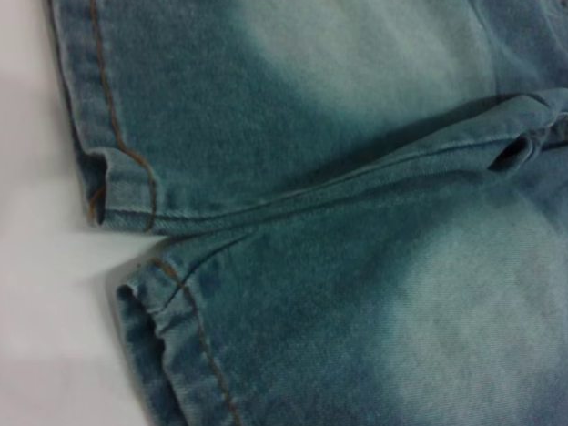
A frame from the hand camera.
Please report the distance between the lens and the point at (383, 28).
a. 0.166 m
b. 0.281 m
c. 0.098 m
b
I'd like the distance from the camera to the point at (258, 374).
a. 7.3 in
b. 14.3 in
a
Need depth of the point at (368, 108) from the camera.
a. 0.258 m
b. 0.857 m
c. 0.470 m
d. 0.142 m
a
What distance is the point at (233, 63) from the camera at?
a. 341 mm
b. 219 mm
b
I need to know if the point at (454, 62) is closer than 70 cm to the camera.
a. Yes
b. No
a
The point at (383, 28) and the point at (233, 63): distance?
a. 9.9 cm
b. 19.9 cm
a
